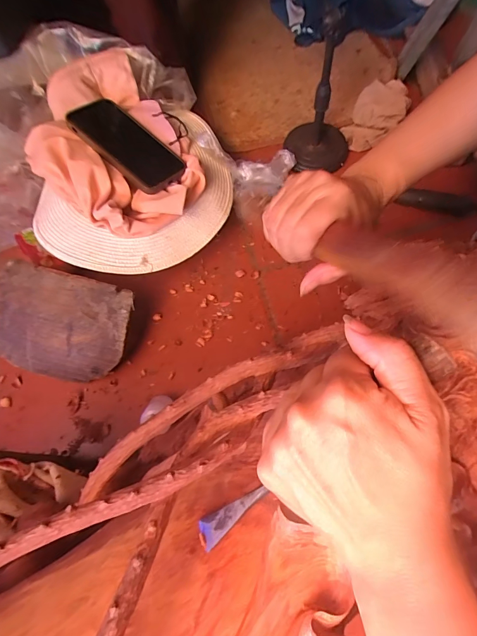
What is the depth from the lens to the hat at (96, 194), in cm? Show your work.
Edge pixels: (120, 48), (120, 275)
Real span across the line of sight ≈ 32.2 cm
Span in the image = 275 − 48 = 227 px
Focal length ≈ 350 px
Distance = focal length × real span ÷ span in the image = 350 × 32.2 ÷ 227 = 49.6 cm
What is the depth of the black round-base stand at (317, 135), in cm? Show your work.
Edge pixels: (327, 7), (327, 172)
Real span across the line of sight ≈ 25.0 cm
Span in the image = 172 − 7 = 165 px
Distance = focal length × real span ÷ span in the image = 350 × 25.0 ÷ 165 = 53.0 cm
